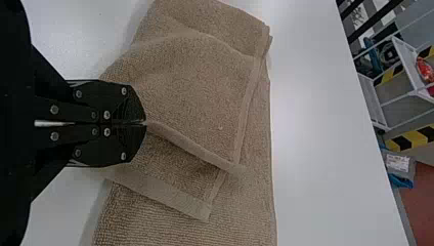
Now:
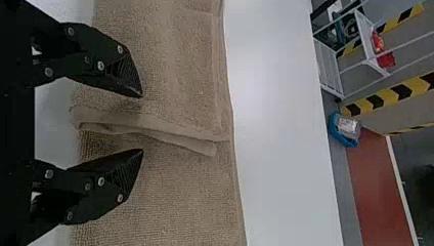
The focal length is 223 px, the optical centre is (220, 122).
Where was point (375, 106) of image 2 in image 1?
[430, 139]
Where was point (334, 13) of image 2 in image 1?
[365, 39]
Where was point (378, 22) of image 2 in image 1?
[420, 46]
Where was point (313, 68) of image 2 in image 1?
[376, 154]
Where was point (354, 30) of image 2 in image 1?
[392, 55]
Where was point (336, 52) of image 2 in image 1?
[373, 80]
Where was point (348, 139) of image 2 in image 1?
[400, 179]
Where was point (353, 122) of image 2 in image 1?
[405, 158]
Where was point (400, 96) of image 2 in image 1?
out of view
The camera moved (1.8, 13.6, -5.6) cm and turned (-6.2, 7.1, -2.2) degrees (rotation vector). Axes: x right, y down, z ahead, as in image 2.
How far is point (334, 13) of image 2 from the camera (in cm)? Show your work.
Match in image 1: (365, 39)
Lens distortion: small
With the camera's turn undone = (365, 39) rotated by (6.2, -7.1, 2.2) degrees = (337, 22)
Shift in y = 22 - 13 = 9 px, too small to triangulate
Depth by eye ~ 250.0 cm
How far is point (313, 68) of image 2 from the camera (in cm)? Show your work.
Match in image 1: (376, 154)
Lens distortion: small
With the camera's turn undone = (376, 154) rotated by (6.2, -7.1, 2.2) degrees = (336, 133)
Shift in y = 133 - 68 = 65 px
Pixels from centre = 133 - 122 = 11 px
Depth = (focal length * move down - pixels from centre * move ahead) / shift = (223 * 13.6 - 11 * (-5.6)) / 65 = (3032.8 - (-61.6)) / 65 = 3094.4 / 65 = 47.6 cm
